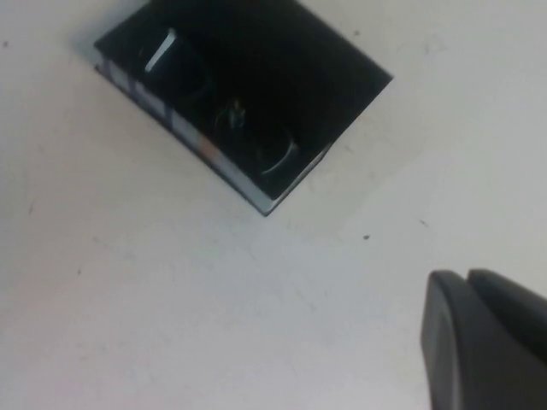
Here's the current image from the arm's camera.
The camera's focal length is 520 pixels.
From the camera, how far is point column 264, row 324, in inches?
Roughly 13.6in from the viewpoint.
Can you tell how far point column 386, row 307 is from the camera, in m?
It's 0.362m away.
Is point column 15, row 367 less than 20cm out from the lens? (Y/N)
N
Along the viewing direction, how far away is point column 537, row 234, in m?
Close to 0.397m.
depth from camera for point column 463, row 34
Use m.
I'd estimate 0.448m.
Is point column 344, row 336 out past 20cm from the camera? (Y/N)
Y
